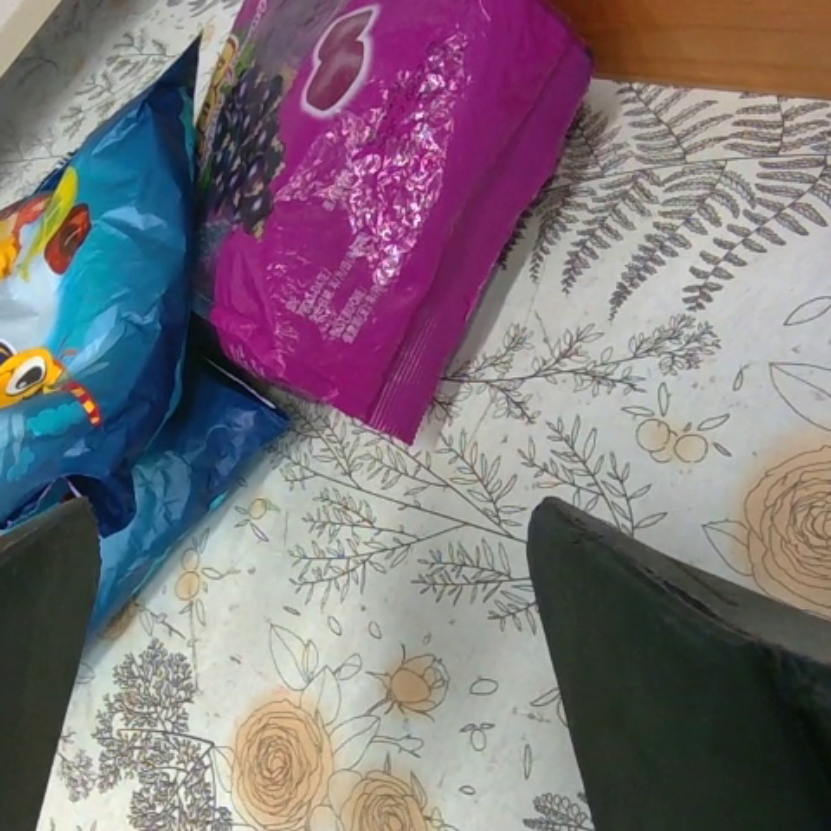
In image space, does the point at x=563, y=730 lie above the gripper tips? Nope.
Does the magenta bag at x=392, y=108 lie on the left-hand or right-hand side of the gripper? From what I can see, right.
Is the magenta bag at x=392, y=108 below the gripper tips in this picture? Nope.
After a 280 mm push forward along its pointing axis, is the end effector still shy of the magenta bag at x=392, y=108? nope
